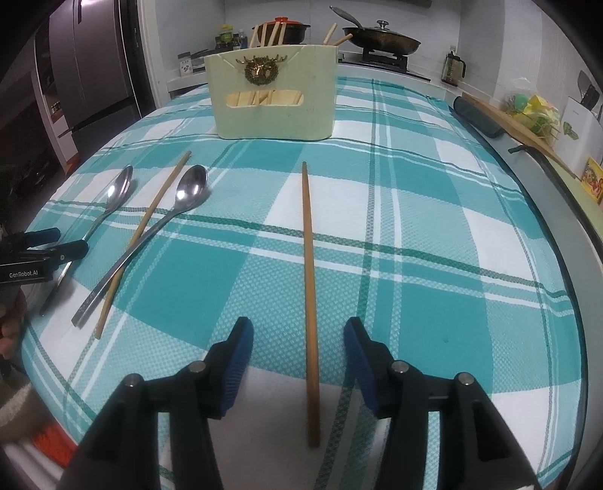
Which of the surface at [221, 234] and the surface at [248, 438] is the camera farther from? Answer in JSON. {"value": "surface at [221, 234]"}
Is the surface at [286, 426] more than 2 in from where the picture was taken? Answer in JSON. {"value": true}
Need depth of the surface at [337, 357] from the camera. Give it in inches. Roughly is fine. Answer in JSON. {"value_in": 4}
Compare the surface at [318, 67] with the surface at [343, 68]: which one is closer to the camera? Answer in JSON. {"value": "surface at [318, 67]"}
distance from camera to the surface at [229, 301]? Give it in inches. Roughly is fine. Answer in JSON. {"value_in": 5}
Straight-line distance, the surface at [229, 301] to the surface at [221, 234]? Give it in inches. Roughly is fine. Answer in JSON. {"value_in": 2}
